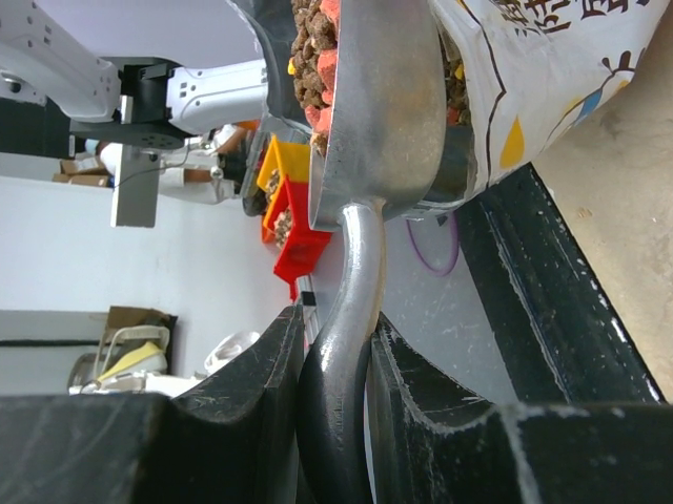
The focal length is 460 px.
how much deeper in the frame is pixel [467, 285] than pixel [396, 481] 0.386 m
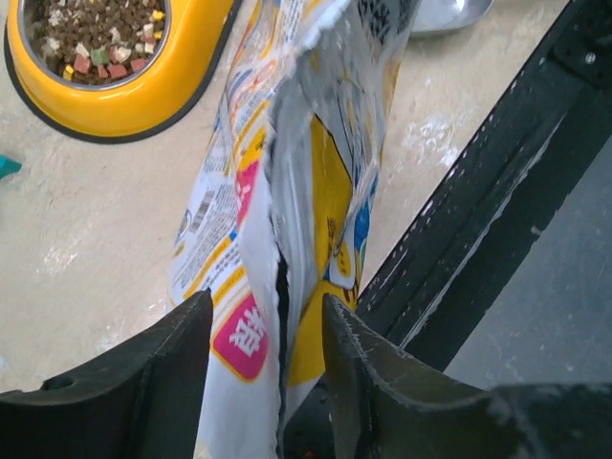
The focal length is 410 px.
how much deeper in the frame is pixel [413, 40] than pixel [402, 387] 0.358 m
